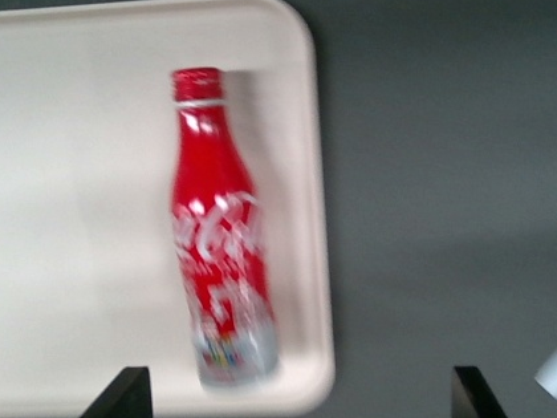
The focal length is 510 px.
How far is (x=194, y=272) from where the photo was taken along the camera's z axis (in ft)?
1.030

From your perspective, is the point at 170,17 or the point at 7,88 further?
the point at 7,88

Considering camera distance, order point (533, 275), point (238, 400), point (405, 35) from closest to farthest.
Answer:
point (405, 35) → point (533, 275) → point (238, 400)

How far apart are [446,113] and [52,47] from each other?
0.243 m

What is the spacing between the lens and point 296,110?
12.32 inches

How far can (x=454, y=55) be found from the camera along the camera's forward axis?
0.295 metres

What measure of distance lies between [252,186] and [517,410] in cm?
23.7

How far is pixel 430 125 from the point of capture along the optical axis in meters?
0.305

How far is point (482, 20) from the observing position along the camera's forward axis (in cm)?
28.8

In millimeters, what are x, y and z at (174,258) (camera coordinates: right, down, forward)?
(-67, 32, 343)

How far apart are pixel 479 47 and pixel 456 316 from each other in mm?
171

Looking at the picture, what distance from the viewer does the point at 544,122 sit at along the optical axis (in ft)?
0.972

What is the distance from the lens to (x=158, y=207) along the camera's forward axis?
0.337 meters

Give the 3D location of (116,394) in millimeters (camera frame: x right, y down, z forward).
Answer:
(-39, 45, 127)

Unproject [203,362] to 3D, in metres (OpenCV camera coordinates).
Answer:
(-0.047, 0.098, 0.333)

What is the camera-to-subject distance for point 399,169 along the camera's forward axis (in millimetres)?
313

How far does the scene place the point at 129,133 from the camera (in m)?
0.328

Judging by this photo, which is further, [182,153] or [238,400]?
[238,400]

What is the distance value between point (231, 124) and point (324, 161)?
6.2 centimetres

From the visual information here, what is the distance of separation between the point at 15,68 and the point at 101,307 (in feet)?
0.527

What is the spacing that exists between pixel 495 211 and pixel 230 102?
0.179 meters

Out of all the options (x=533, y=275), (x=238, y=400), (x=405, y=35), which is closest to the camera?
(x=405, y=35)

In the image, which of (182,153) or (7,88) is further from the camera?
(7,88)
